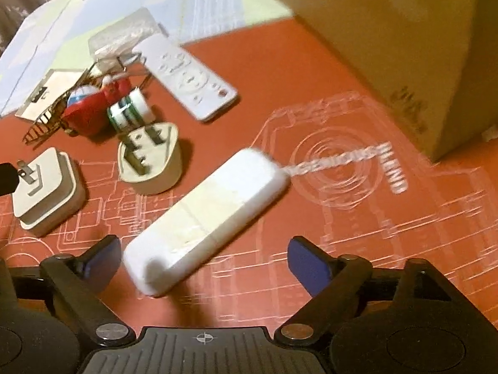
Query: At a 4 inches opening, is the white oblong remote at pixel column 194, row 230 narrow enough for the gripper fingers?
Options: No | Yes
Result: Yes
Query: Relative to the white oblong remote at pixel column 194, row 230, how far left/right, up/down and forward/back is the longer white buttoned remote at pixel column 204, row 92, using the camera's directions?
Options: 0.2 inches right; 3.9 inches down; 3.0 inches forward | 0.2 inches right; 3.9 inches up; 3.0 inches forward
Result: 0.2 inches right; 3.9 inches up; 3.0 inches forward
